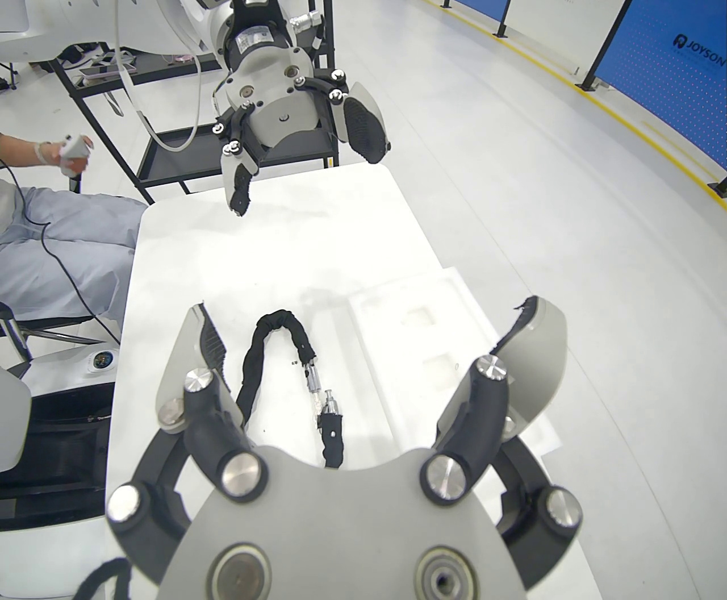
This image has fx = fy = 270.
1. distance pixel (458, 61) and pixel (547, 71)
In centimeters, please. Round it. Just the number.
96
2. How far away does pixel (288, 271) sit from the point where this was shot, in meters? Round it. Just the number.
0.53
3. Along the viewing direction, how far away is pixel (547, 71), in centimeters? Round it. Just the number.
256
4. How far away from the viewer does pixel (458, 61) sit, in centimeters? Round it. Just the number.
260
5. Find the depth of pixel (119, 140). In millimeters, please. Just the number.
1885
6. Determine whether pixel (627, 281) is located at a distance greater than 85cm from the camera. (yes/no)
Yes.
